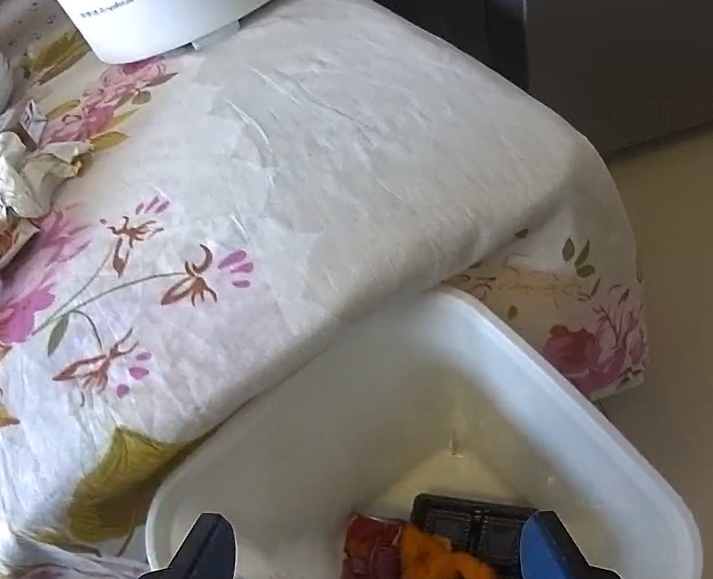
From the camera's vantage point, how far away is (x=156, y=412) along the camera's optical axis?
8.47 inches

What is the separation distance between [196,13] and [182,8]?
0.043 ft

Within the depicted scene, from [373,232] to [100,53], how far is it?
1.169ft

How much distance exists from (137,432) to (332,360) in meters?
0.102

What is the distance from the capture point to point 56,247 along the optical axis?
1.002ft

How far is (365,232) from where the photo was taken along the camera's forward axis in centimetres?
24.0

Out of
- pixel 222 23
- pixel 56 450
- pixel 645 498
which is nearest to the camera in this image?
pixel 645 498

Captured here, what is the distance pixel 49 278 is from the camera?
290mm

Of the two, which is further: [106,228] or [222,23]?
[222,23]

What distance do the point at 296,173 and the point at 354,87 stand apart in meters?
0.077

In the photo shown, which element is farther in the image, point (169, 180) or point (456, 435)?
point (456, 435)

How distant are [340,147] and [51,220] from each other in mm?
212

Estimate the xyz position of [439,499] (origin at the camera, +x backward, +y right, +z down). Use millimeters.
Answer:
(-420, 72, 180)

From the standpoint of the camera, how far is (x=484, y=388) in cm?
31.2

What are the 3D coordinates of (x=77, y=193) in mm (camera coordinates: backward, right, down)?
(-332, -197, -76)

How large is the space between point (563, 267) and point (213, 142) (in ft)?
0.727

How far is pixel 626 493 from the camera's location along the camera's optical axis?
0.695ft

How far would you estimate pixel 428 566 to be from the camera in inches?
15.12

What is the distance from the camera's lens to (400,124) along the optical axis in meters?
0.278

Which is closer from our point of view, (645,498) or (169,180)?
(645,498)

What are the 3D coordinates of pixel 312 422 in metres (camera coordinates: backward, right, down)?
(-0.293, -0.025, 0.076)

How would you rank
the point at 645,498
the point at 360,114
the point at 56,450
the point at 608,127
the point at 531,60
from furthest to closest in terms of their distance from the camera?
the point at 608,127, the point at 531,60, the point at 360,114, the point at 56,450, the point at 645,498

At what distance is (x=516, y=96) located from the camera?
27.2 cm
